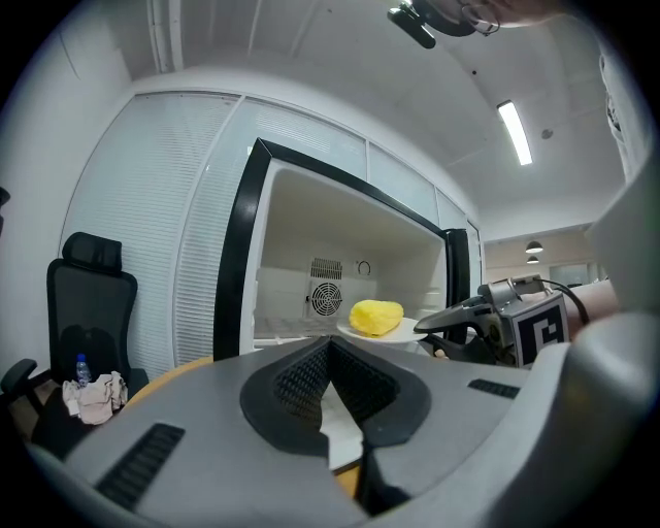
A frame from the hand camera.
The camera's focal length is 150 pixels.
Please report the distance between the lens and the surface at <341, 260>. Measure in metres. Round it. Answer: Approximately 0.41m.
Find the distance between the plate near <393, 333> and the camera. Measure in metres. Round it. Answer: Approximately 0.20m.
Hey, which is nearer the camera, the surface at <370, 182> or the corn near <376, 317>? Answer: The corn near <376, 317>.
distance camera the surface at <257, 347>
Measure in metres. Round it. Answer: Approximately 0.16m.
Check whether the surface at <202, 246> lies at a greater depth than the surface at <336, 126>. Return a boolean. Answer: False
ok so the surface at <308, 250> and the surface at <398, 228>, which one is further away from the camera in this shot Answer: The surface at <308, 250>.
